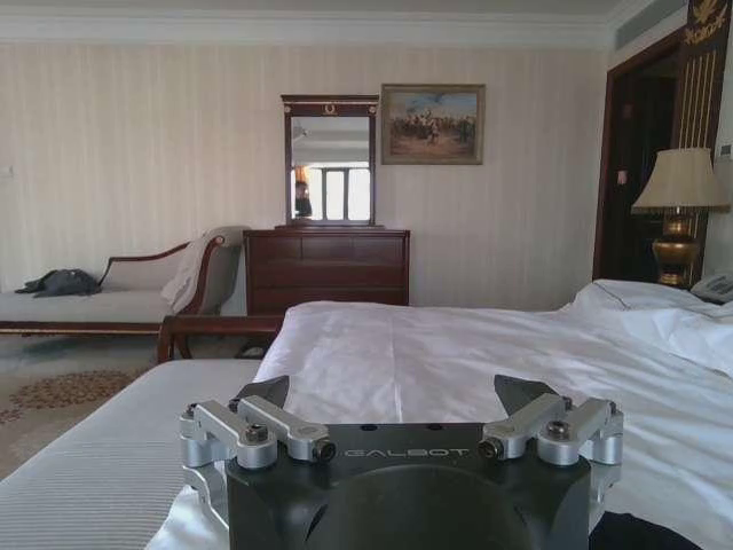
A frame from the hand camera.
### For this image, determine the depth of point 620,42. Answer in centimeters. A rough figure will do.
329 cm

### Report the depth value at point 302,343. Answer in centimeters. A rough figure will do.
125 cm

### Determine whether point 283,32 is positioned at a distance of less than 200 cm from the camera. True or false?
false

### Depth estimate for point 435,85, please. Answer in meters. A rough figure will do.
3.47 m

